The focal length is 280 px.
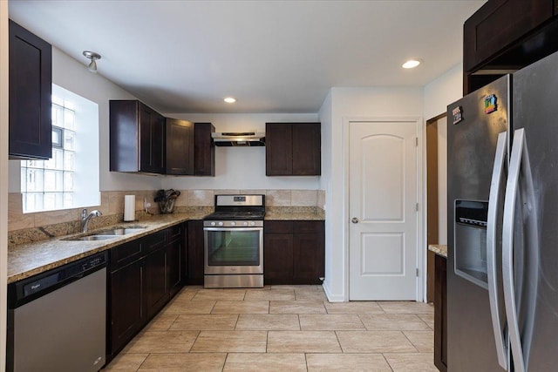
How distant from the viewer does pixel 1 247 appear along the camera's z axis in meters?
1.08

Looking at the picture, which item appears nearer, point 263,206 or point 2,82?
point 2,82

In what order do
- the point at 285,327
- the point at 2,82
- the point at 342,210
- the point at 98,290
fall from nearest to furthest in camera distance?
the point at 2,82, the point at 98,290, the point at 285,327, the point at 342,210

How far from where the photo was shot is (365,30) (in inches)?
80.8

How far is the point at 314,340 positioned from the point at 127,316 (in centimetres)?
159

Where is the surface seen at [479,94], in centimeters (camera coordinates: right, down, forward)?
(92, -42, 127)

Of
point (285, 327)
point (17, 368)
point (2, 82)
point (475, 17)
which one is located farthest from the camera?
point (285, 327)

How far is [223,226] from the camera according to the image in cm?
375

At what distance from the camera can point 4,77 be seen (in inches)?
42.9

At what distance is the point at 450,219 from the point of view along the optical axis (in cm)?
155

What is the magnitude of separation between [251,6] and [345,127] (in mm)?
1829

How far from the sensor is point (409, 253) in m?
3.29

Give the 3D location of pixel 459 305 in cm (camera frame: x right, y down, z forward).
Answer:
(93, 62, 145)

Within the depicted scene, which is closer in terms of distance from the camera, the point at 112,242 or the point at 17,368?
the point at 17,368

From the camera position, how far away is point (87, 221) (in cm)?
259

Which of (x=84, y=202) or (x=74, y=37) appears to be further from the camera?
(x=84, y=202)

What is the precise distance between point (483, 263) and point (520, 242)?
0.37 meters

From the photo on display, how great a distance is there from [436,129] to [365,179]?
39.4 inches

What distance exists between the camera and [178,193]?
4340 mm

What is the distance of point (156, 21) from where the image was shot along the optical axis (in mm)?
1914

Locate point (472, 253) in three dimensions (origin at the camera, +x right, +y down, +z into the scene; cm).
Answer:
(96, 33, 139)

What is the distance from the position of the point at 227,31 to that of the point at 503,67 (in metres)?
1.77

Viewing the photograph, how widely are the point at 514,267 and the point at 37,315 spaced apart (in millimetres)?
2210
